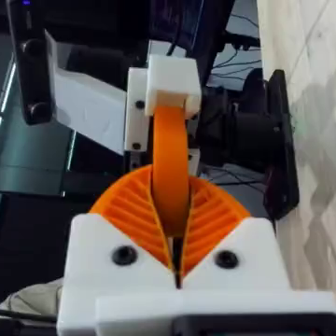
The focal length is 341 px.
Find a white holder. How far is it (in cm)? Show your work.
Location: (170, 83)
Edge pixels: (147, 84), (200, 88)
Apparent size = sqrt((200 - 147)^2 + (88 - 84)^2) = 53 px
Actual size ≈ 3.3 cm
Distance from the camera = focal length * actual size / apparent size = 341 * 3.3 / 53 = 21.2 cm
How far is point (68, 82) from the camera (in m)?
0.315
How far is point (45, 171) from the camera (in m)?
3.088
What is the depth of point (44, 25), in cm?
30.2
